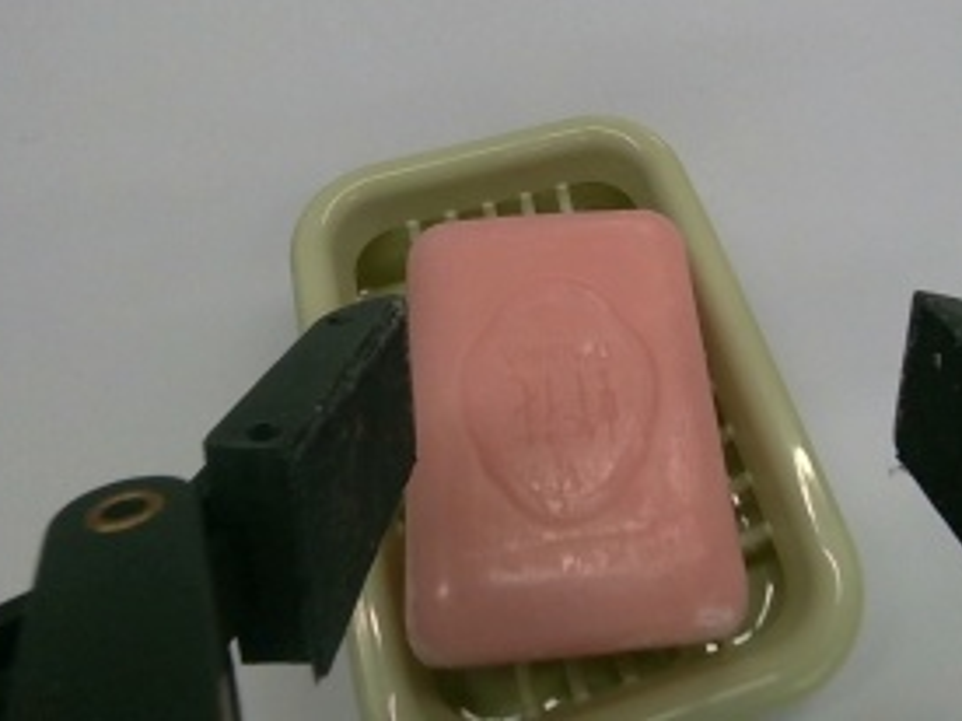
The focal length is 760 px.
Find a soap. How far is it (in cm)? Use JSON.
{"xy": [568, 432], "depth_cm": 12.0}
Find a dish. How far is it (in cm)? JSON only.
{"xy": [816, 572], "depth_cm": 12.6}
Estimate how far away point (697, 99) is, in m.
0.211
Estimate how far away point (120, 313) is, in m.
0.181
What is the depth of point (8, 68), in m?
0.216
